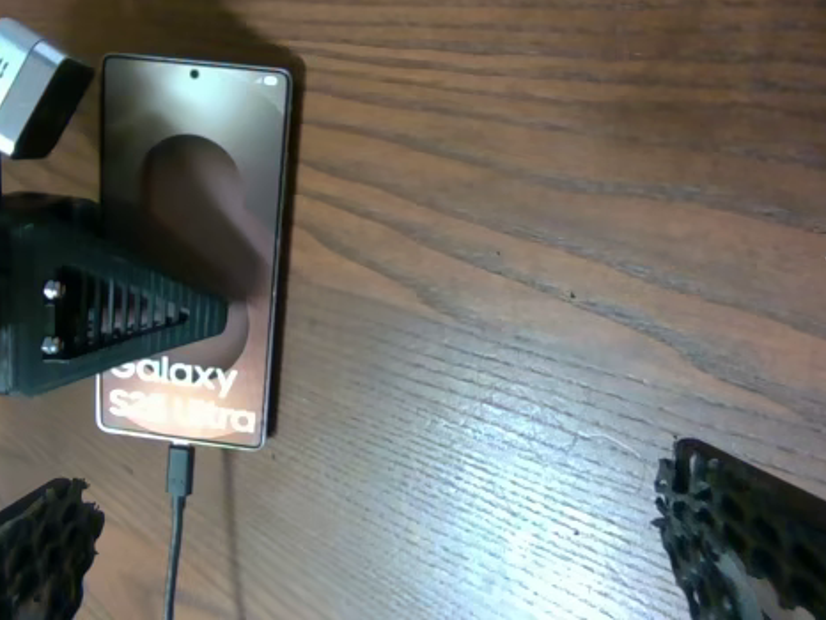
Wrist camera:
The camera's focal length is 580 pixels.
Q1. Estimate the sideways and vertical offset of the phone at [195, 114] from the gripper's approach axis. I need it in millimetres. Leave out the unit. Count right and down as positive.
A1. (-65, -43)

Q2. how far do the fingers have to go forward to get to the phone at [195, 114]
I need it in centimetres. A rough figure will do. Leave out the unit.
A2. 17

